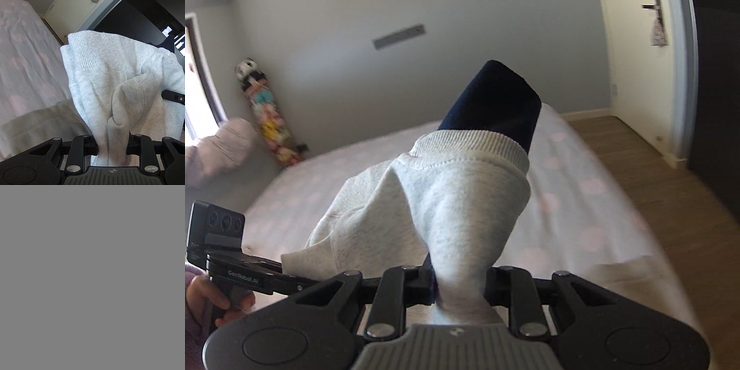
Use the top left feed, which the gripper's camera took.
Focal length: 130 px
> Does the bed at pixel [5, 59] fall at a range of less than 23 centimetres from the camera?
no
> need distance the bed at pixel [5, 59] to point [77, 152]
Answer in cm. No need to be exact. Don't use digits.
fifty centimetres
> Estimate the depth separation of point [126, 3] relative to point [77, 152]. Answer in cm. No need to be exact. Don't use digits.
one hundred twenty-one centimetres
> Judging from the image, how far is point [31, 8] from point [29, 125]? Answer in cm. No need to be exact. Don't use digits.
ninety-eight centimetres
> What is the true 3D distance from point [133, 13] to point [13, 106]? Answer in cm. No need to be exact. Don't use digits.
one hundred fifty centimetres
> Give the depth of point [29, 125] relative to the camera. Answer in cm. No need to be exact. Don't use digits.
thirty-three centimetres
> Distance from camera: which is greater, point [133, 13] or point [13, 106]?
point [133, 13]
